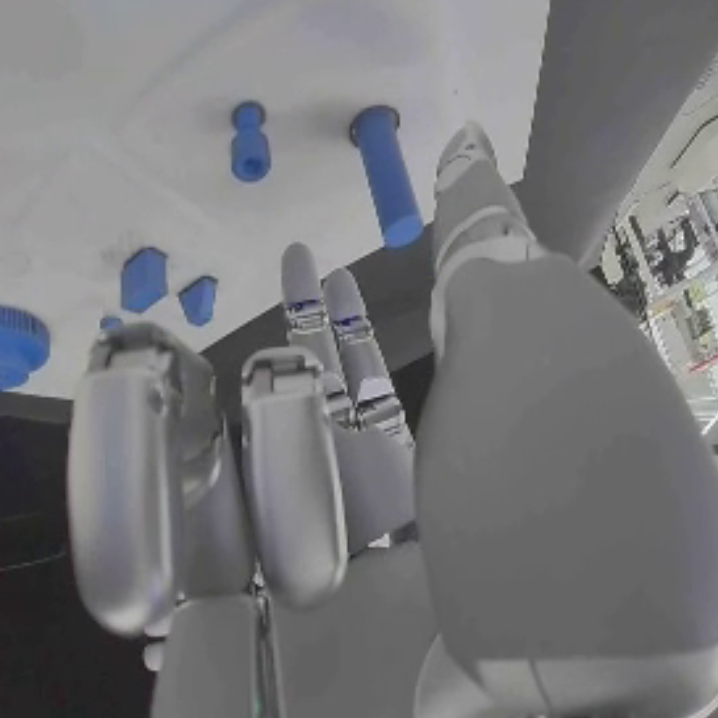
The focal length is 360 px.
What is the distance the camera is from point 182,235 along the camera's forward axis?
0.161 metres

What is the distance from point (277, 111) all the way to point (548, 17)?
11.8cm

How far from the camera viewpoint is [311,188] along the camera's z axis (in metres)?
0.166

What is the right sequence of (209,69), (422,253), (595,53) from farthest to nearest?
(422,253) > (595,53) > (209,69)

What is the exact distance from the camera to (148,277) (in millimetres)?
155

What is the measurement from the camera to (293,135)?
5.23 inches

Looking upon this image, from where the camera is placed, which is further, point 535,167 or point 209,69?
point 535,167

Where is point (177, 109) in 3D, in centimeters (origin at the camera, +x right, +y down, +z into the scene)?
(-6.6, -6.6, 10.6)

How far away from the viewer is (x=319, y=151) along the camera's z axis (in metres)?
0.145

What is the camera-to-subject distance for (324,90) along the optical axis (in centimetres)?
11.9

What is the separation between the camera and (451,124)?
15.5 centimetres

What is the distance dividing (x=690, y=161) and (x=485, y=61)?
3508 mm

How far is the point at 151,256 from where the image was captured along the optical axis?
0.157 meters

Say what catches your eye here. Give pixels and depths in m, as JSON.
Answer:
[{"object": "upright blue peg", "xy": [382, 172], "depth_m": 0.125}]

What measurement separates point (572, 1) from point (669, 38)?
0.092 metres

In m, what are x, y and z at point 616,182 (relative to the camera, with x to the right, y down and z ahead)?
(0.252, -0.143, 0.271)

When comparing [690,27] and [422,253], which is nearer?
[690,27]

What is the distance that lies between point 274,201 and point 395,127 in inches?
2.49
